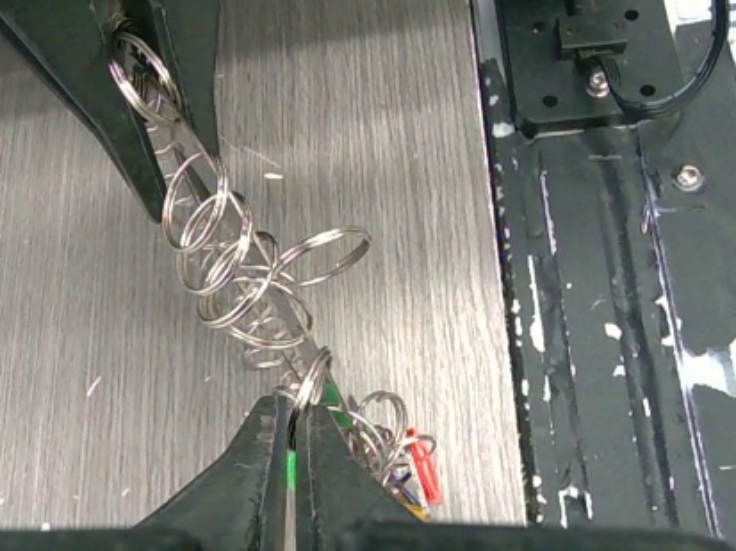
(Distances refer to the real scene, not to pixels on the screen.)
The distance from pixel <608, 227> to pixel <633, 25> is 9.5 centimeters.
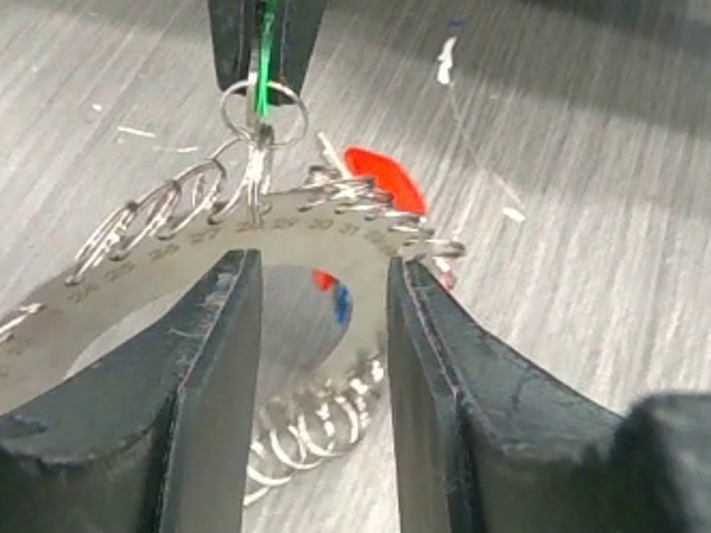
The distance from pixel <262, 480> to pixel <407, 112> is 17.9 centimeters.
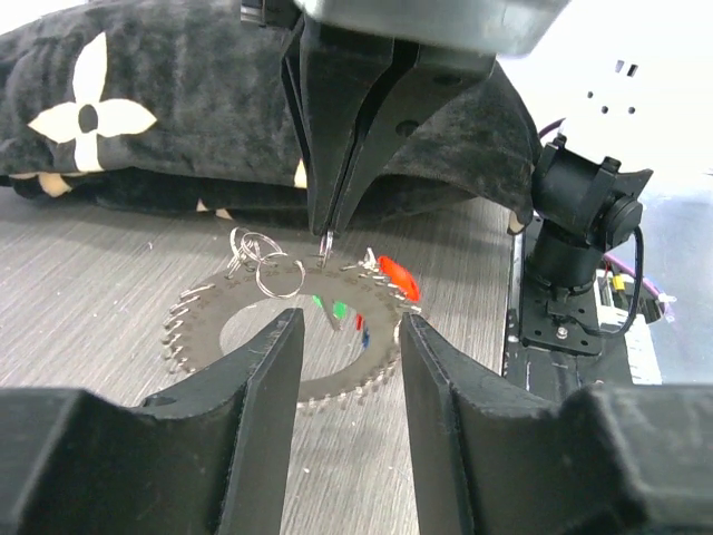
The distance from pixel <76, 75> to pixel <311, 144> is 41.1 centimeters.
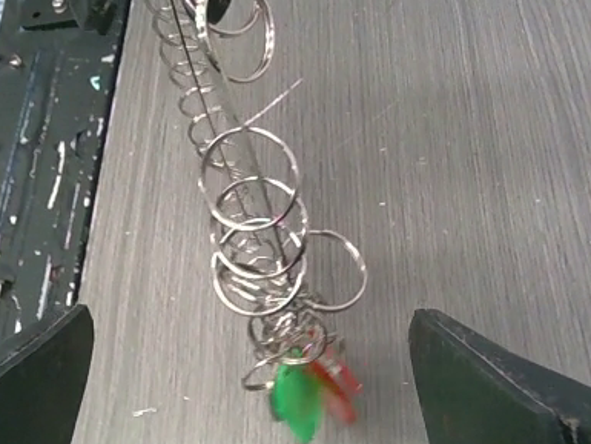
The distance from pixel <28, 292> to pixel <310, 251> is 16.8 centimeters.
